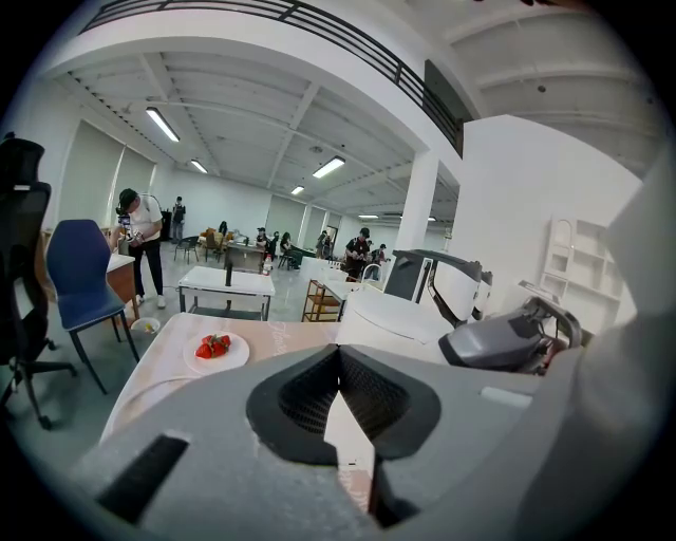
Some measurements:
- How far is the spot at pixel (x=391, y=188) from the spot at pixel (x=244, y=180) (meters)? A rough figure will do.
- about 4.77 m
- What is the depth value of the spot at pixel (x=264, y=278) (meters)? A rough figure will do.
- about 1.43 m
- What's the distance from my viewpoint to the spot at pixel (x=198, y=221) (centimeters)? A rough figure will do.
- about 428 cm
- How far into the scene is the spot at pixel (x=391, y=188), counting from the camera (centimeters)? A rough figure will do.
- about 373 cm
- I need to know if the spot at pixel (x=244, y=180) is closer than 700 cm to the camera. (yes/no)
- yes
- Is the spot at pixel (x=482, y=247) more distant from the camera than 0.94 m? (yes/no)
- yes
